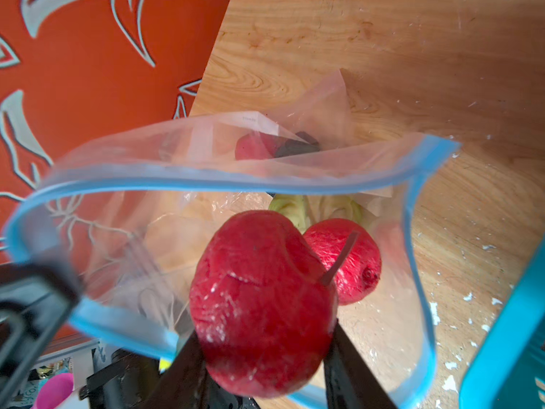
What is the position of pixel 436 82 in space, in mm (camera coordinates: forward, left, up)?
(248, -167, 118)

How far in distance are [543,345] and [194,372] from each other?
0.266m

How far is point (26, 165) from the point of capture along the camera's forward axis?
38.6 cm

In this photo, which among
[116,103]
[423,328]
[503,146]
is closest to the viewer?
[503,146]

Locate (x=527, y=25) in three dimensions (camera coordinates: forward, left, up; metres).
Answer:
(0.212, -0.224, 0.147)

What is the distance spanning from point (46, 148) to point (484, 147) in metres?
0.595

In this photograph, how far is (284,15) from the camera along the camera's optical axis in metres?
0.366

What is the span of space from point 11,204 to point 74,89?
207 millimetres

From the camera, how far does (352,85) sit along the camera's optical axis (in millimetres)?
297

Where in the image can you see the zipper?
(192,172)

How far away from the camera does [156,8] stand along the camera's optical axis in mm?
412

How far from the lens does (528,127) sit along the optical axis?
0.208 meters

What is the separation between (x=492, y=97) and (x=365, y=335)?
0.250 m

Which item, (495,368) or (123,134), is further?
(123,134)

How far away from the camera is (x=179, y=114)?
1.739 ft

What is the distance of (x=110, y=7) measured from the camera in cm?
36.9

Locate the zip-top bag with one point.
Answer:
[117,225]

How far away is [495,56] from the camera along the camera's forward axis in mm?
223

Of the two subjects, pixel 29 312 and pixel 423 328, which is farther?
pixel 423 328
